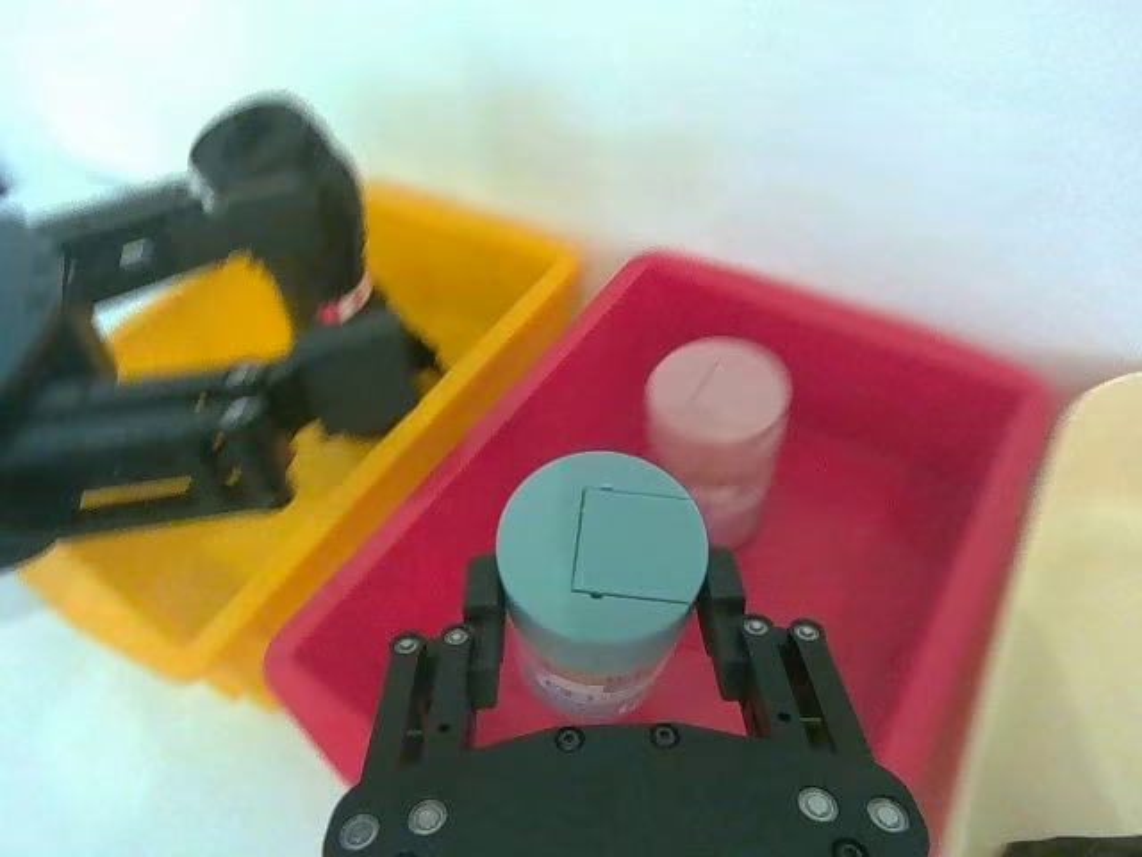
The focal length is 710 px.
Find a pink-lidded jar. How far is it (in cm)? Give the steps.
Pixel: (719, 393)
Endpoints: (648, 418), (777, 455)
Size in pixels = sqrt((777 - 648)**2 + (455 - 418)**2) = 134 px
Actual size ~ 4.9 cm
Distance = focal length * actual size / size in pixels = 710 * 4.9 / 134 = 26.0 cm
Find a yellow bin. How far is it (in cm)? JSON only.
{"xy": [191, 599], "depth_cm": 31.4}
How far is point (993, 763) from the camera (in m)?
0.241
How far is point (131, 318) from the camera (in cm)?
33.8
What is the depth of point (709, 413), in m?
0.248
